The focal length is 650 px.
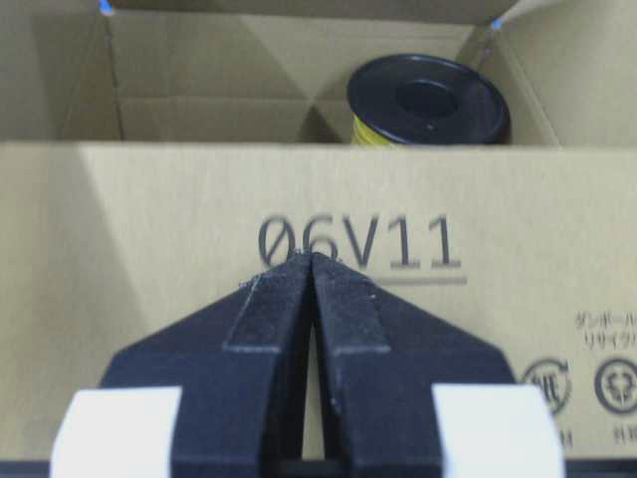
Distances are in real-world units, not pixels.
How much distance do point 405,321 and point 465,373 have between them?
0.020 m

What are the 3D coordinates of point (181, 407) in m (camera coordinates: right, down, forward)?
(-0.017, 0.020, 0.081)

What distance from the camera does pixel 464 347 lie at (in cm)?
9.6

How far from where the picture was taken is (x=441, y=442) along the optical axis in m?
0.078

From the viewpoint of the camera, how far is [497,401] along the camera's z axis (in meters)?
0.081

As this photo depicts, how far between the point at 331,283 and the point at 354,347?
3.5 cm

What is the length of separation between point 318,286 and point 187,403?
4.6cm

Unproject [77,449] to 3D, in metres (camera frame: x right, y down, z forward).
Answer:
(-0.028, 0.024, 0.076)

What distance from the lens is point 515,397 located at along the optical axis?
8.1 centimetres

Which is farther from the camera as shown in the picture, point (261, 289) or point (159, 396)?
point (261, 289)

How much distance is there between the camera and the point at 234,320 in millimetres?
106

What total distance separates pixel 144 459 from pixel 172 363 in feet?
0.054

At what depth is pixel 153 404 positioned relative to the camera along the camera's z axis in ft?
0.266

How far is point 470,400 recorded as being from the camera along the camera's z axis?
8.1 centimetres

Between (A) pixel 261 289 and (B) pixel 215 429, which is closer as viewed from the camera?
(B) pixel 215 429

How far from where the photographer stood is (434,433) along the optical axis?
0.078 m

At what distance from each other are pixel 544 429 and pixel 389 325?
32 millimetres

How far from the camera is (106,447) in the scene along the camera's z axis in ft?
0.252

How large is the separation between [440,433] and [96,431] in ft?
0.136

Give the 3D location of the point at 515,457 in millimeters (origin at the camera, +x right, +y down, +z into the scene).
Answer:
(25, 26, 80)
